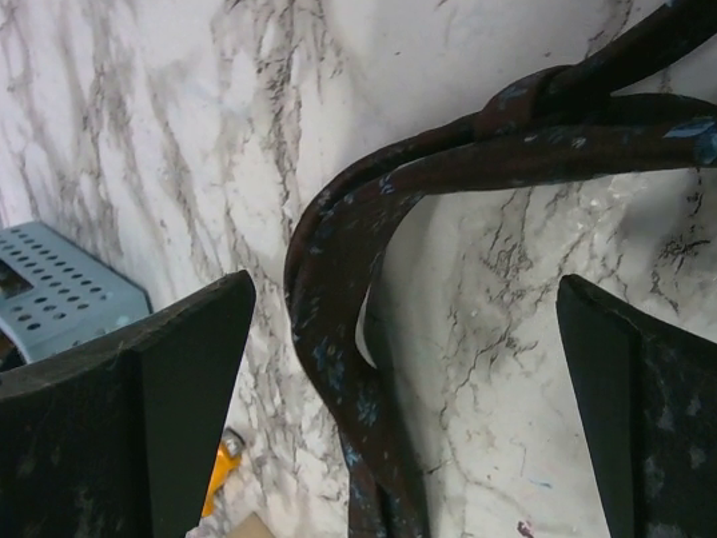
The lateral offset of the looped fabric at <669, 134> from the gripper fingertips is 5cm right.
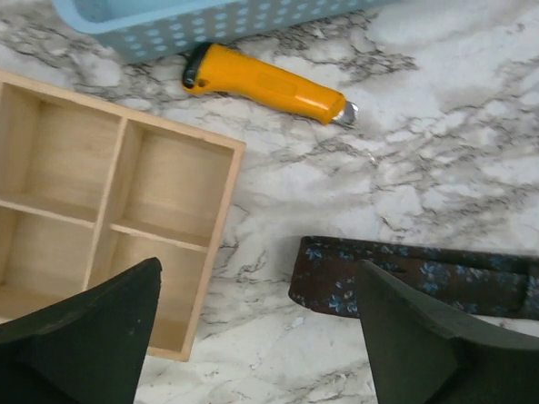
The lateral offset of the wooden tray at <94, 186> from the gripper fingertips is 13cm left.
